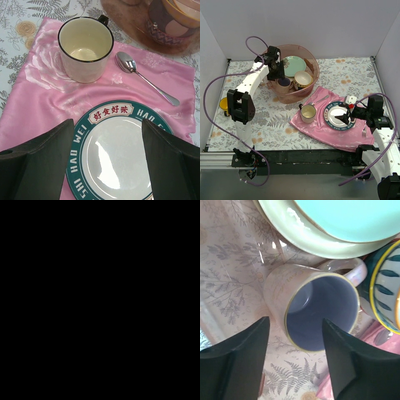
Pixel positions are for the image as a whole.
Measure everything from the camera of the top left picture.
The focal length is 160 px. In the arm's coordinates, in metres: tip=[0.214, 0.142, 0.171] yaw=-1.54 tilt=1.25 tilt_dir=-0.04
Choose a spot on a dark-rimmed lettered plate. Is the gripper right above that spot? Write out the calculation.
Dark-rimmed lettered plate: pixel (112, 120)
Spot straight below the gripper: (91, 142)
Error right in the image ≈ 0.038 m
Error up in the image ≈ 0.040 m
Image right, in the arm's axes = (cos(yaw), sin(yaw)) = (cos(-1.54), sin(-1.54)) = (0.031, -1.000)
Image up, in the arm's axes = (-sin(yaw), cos(yaw)) = (1.000, 0.031)
Move = error right * image right + error up * image up = 0.038 * (0.031, -1.000) + 0.040 * (1.000, 0.031) = (0.041, -0.037) m
Target = tip + move = (0.214, 0.142) + (0.041, -0.037) = (0.255, 0.105) m
Length of the move = sqrt(0.041^2 + (-0.037)^2) = 0.055 m
Lined up (within 0.02 m)? 0.055 >= 0.02, so no
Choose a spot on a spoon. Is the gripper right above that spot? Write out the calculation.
Spoon: pixel (146, 79)
Spot straight below the gripper: (91, 142)
Error right in the image ≈ 0.113 m
Error up in the image ≈ 0.136 m
Image right, in the arm's axes = (cos(yaw), sin(yaw)) = (cos(-1.54), sin(-1.54)) = (0.031, -1.000)
Image up, in the arm's axes = (-sin(yaw), cos(yaw)) = (1.000, 0.031)
Move = error right * image right + error up * image up = 0.113 * (0.031, -1.000) + 0.136 * (1.000, 0.031) = (0.140, -0.109) m
Target = tip + move = (0.214, 0.142) + (0.140, -0.109) = (0.354, 0.033) m
Length of the move = sqrt(0.140^2 + (-0.109)^2) = 0.177 m
Lined up (within 0.02 m)? 0.177 >= 0.02, so no
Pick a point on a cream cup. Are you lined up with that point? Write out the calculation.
Cream cup: pixel (85, 48)
Spot straight below the gripper: (91, 142)
Error right in the image ≈ -0.019 m
Error up in the image ≈ 0.188 m
Image right, in the arm's axes = (cos(yaw), sin(yaw)) = (cos(-1.54), sin(-1.54)) = (0.031, -1.000)
Image up, in the arm's axes = (-sin(yaw), cos(yaw)) = (1.000, 0.031)
Move = error right * image right + error up * image up = -0.019 * (0.031, -1.000) + 0.188 * (1.000, 0.031) = (0.187, 0.025) m
Target = tip + move = (0.214, 0.142) + (0.187, 0.025) = (0.401, 0.167) m
Length of the move = sqrt(0.187^2 + 0.025^2) = 0.189 m
Lined up (within 0.02 m)? 0.189 >= 0.02, so no
